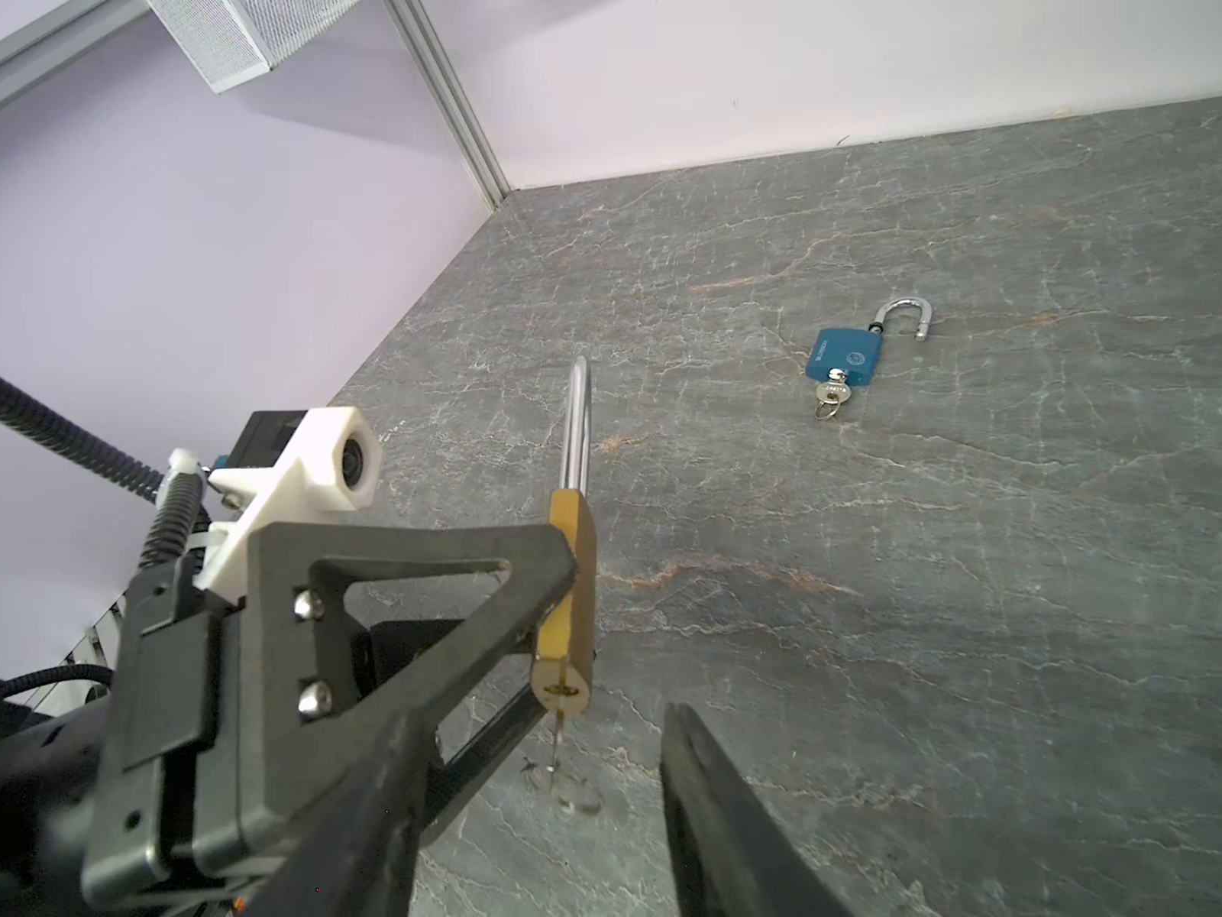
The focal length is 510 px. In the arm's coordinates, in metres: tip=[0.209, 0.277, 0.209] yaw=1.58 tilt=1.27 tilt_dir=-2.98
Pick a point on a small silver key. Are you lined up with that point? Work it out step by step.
Small silver key: pixel (832, 390)
Spot straight below the gripper: (742, 868)
Error right in the picture ≈ 0.119 m
Error up in the picture ≈ 0.222 m
Picture right, in the arm's axes = (cos(yaw), sin(yaw)) = (cos(1.58), sin(1.58)) = (-0.009, 1.000)
Picture up, in the arm's axes = (-sin(yaw), cos(yaw)) = (-1.000, -0.009)
Move = error right × picture right + error up × picture up = 0.119 × (-0.009, 1.000) + 0.222 × (-1.000, -0.009) = (-0.223, 0.117) m
New position = tip + move = (0.209, 0.277) + (-0.223, 0.117) = (-0.014, 0.394) m
Distance to move = √((-0.223)² + 0.117²) = 0.252 m
Lined up (within 0.02 m)? 0.252 ≥ 0.02, so no
